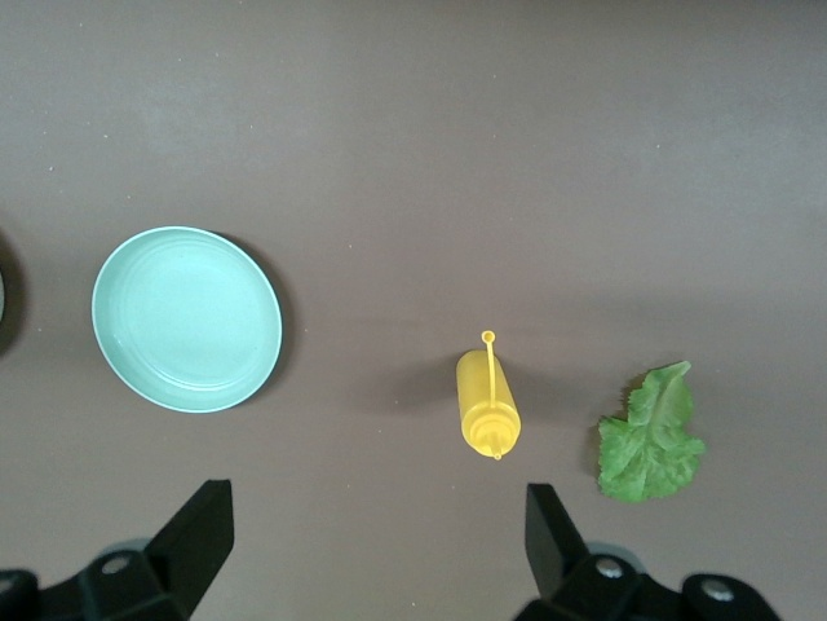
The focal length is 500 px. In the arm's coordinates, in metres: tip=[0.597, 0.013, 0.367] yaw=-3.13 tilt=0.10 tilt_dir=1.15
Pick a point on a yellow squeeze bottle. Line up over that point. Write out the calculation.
Yellow squeeze bottle: at (489, 417)
Where the gripper would land: (416, 298)
Error right in the image ≈ 0.060 m
Error up in the image ≈ -0.069 m
Image right, in the arm's axes = (cos(yaw), sin(yaw)) = (cos(-3.13), sin(-3.13)) = (-1.000, -0.012)
Image up, in the arm's axes = (-sin(yaw), cos(yaw)) = (0.012, -1.000)
Move = error right × image right + error up × image up = 0.060 × (-1.000, -0.012) + (-0.069) × (0.012, -1.000) = (-0.061, 0.068) m
Target = tip + move = (0.597, 0.013) + (-0.061, 0.068) = (0.536, 0.081) m
Length of the move = √((-0.061)² + 0.068²) = 0.091 m
Lined up before moving (within 0.02 m)? 0.091 ≥ 0.02, so no
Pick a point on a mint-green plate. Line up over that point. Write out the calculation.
Mint-green plate: at (185, 309)
Where the gripper would land: (416, 298)
Error right in the image ≈ -0.246 m
Error up in the image ≈ -0.010 m
Image right, in the arm's axes = (cos(yaw), sin(yaw)) = (cos(-3.13), sin(-3.13)) = (-1.000, -0.012)
Image up, in the arm's axes = (-sin(yaw), cos(yaw)) = (0.012, -1.000)
Move = error right × image right + error up × image up = -0.246 × (-1.000, -0.012) + (-0.010) × (0.012, -1.000) = (0.246, 0.013) m
Target = tip + move = (0.597, 0.013) + (0.246, 0.013) = (0.843, 0.026) m
Length of the move = √(0.246² + 0.013²) = 0.246 m
Lined up before moving (within 0.02 m)? 0.246 ≥ 0.02, so no
